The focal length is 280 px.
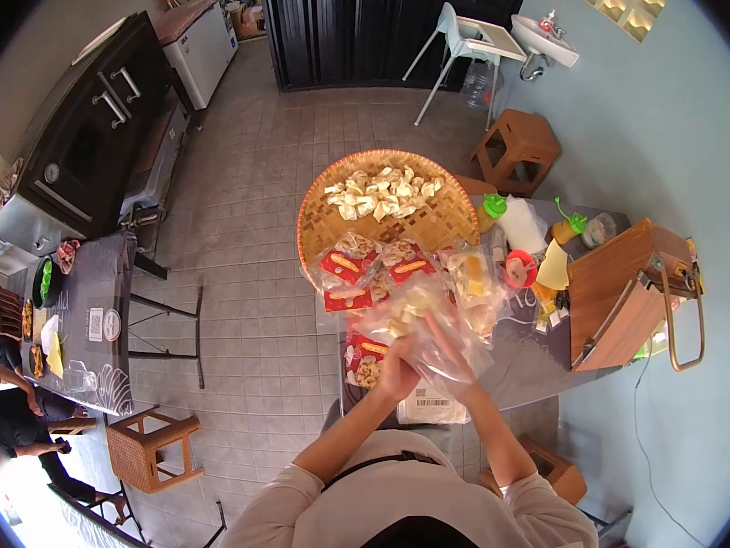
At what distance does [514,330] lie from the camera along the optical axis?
65.9 centimetres

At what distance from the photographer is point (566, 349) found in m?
0.640

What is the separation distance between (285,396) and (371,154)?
114.4 cm

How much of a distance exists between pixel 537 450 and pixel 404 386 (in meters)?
1.222

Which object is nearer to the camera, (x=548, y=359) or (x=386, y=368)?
(x=386, y=368)

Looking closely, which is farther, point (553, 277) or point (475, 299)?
point (553, 277)

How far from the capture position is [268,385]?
4.146 feet

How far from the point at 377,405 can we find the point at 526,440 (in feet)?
4.231

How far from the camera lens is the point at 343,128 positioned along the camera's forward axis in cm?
172.6

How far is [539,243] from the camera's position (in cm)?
70.1

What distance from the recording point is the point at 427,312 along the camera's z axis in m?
0.407

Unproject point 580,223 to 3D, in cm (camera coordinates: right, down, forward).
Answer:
(61.0, -14.9, 61.6)

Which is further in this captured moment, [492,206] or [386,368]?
[492,206]

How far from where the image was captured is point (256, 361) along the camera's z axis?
128.2 cm

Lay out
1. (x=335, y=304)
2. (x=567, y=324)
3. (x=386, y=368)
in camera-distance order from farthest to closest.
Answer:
(x=567, y=324) > (x=335, y=304) > (x=386, y=368)

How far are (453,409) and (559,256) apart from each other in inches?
21.32

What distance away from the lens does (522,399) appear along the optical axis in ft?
1.979

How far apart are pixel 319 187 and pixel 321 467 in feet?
2.036

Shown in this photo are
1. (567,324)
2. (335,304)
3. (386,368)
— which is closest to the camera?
(386,368)

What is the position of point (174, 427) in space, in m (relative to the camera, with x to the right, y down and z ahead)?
(-1.005, 0.797, 1.055)

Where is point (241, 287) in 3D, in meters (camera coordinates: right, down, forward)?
(-0.659, 0.070, 1.401)

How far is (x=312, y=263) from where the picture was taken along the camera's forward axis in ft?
2.082

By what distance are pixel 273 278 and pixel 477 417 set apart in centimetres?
128.6
